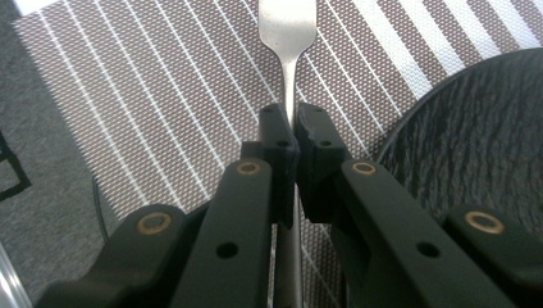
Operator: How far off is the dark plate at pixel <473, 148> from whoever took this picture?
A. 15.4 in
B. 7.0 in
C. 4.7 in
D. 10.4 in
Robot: C
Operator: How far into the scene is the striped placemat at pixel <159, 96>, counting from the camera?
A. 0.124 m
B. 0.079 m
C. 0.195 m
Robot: A
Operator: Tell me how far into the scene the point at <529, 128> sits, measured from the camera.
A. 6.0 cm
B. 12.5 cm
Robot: B
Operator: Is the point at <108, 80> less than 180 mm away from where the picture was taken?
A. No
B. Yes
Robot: B
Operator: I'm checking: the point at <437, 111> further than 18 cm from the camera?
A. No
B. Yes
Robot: A
